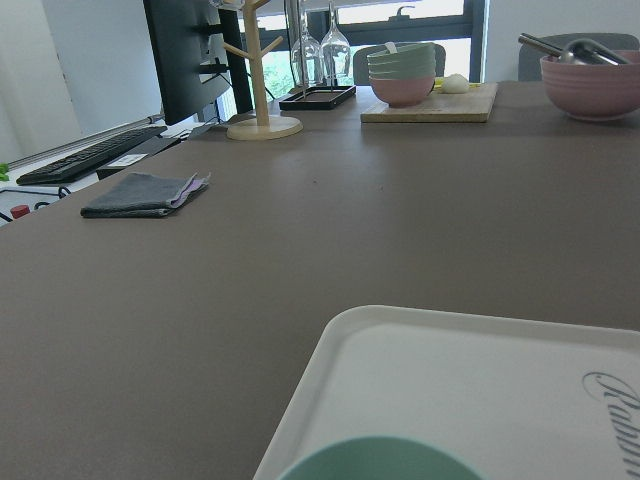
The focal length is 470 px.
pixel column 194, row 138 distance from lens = 0.903 m
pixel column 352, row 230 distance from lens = 0.479 m
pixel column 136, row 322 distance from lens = 0.364 m
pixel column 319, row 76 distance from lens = 1.208 m
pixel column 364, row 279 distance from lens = 0.394 m
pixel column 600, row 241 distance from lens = 0.417 m
